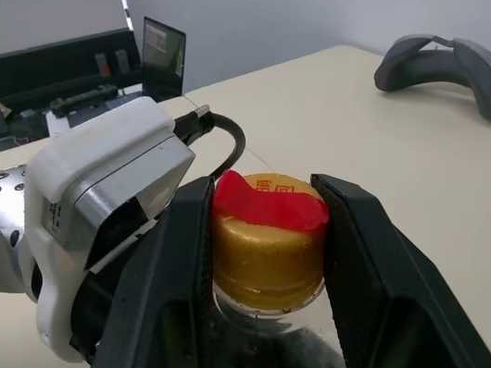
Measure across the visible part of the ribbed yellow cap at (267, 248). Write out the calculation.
Physical size ≈ 3.5 cm
Opposite edges: (262, 314), (273, 174)
Size in pixels = √((273 - 262)² + (314 - 174)²) = 140 px
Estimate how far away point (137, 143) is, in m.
0.107
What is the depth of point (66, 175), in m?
0.093
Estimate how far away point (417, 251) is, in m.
0.065
